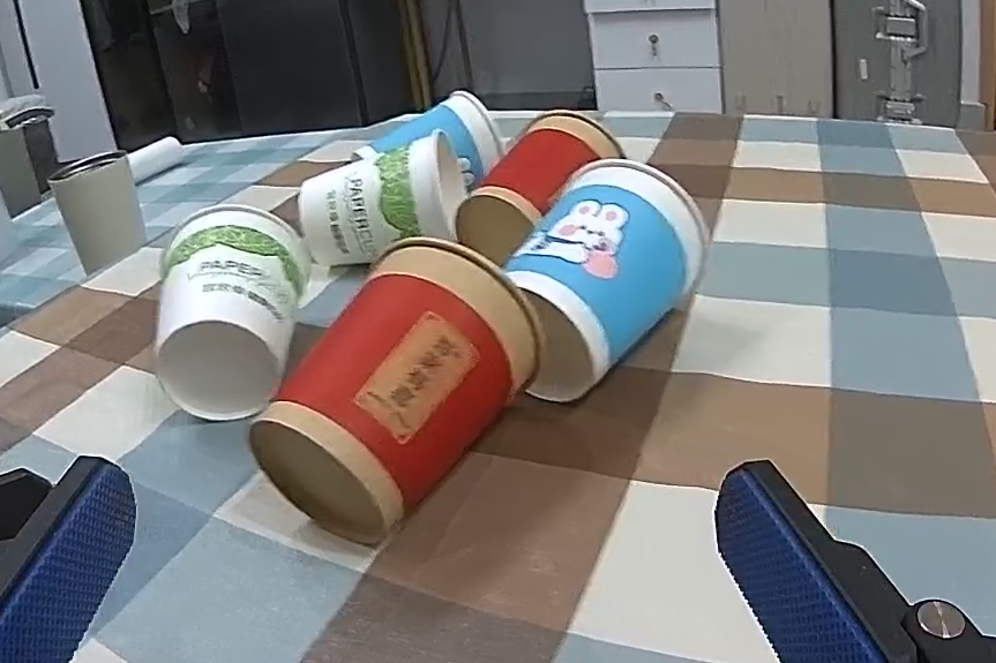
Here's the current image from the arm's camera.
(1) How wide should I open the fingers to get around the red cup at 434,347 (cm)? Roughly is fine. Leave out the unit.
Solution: 6
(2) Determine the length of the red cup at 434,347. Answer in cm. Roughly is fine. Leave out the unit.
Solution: 10
